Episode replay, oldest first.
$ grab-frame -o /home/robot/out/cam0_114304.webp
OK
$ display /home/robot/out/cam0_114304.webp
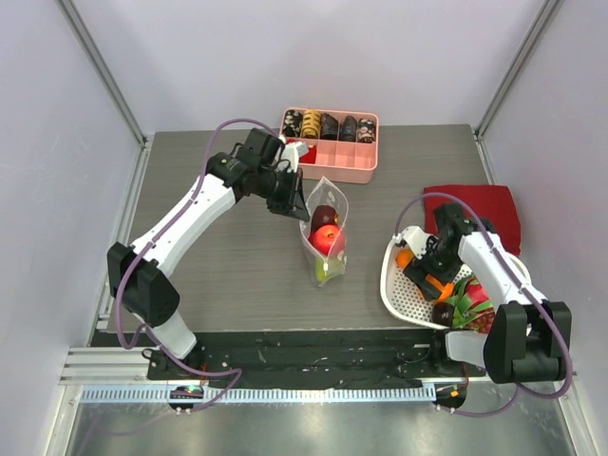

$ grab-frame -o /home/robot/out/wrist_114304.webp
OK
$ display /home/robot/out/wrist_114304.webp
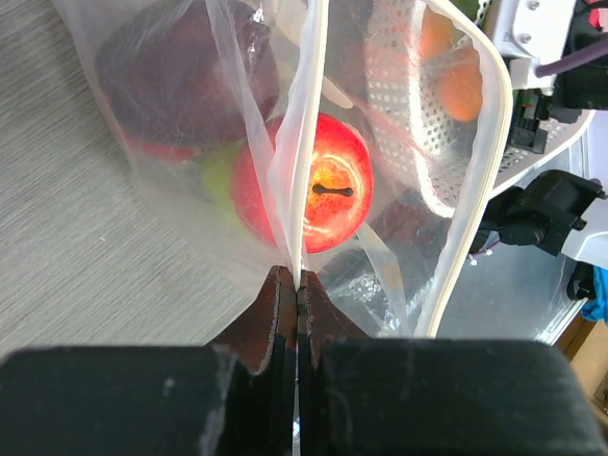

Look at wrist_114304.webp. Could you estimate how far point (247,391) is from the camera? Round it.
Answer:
Its depth is about 5 centimeters.
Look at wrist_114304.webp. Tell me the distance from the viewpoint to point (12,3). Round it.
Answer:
It's 24 centimeters away.
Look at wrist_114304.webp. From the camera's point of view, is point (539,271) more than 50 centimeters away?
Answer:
yes
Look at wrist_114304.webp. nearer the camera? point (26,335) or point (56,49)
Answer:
point (56,49)
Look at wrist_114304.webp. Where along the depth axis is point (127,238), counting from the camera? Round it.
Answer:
I'd say 32 centimeters.
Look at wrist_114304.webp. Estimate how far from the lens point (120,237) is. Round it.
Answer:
It's roughly 32 centimeters from the lens.
